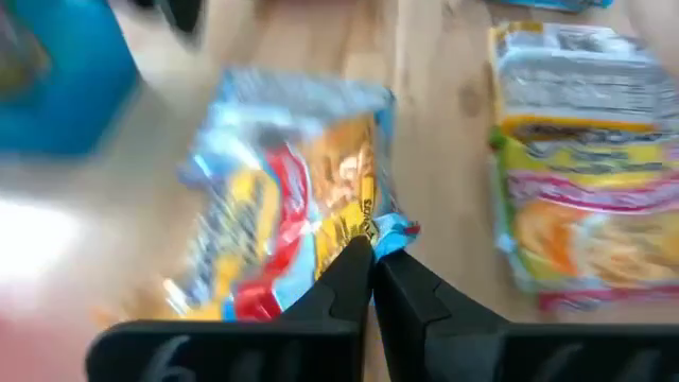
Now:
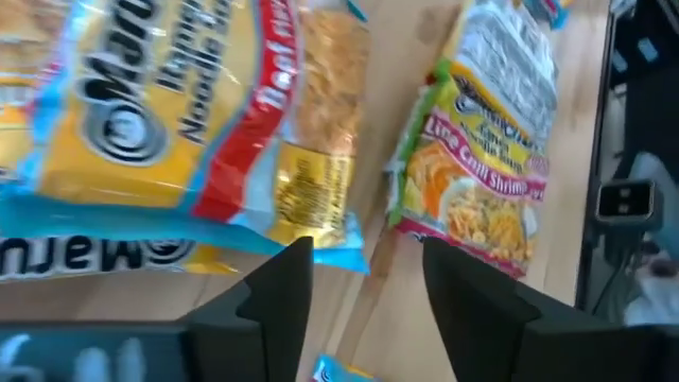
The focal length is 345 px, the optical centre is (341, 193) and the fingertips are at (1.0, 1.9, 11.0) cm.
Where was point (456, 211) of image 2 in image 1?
[601, 257]
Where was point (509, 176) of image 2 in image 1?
[650, 184]
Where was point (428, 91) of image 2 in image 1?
[496, 159]
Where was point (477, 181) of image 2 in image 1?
[609, 213]
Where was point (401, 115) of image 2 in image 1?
[485, 190]
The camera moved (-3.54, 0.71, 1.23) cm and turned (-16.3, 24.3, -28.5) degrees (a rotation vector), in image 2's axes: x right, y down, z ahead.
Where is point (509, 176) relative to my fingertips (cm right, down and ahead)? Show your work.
Same point in image 1: (650, 184)
Lens distortion: small
Without the rotation = (650, 184) rotated by (16.3, -24.3, 28.5) degrees = (450, 186)
Shift in x = 450 - 509 = -59 px
Pixels from centre = 450 - 341 = 109 px
Depth = (focal length * move right - pixels from centre * move ahead) / shift = (345 * (-3.54) - 109 * 1.23) / (-59) = (-1221.3 - 134.07) / (-59) = -1355.37 / (-59) = 23.0 cm
Right of the camera = (x - centre x) * depth / focal length = (509 - 341) * 23.0 / 345 = 11.2 cm
Down from the camera = (y - centre y) * depth / focal length = (176 - 193) * 23.0 / 345 = -1.1 cm
Offset = (right, down, depth) - fingertips = (11.2, -1.1, 23.0) - (1.0, 1.9, 11.0) = (10.2, -3.0, 12.0) cm
Between the fingers? no
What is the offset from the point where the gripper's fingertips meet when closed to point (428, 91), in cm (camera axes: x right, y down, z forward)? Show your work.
Same point in image 1: (496, 159)
Lens distortion: small
Without the rotation = (496, 159) rotated by (16.3, -24.3, 28.5) degrees = (369, 107)
Shift in x = 369 - 428 = -59 px
Pixels from centre = 369 - 341 = 28 px
Depth = (focal length * move right - pixels from centre * move ahead) / shift = (345 * (-3.54) - 28 * 1.23) / (-59) = (-1221.3 - 34.44) / (-59) = -1255.74 / (-59) = 21.3 cm
Right of the camera = (x - centre x) * depth / focal length = (428 - 341) * 21.3 / 345 = 5.4 cm
Down from the camera = (y - centre y) * depth / focal length = (91 - 193) * 21.3 / 345 = -6.3 cm
Offset = (right, down, depth) - fingertips = (5.4, -6.3, 21.3) - (1.0, 1.9, 11.0) = (4.4, -8.2, 10.3) cm
Between the fingers? no
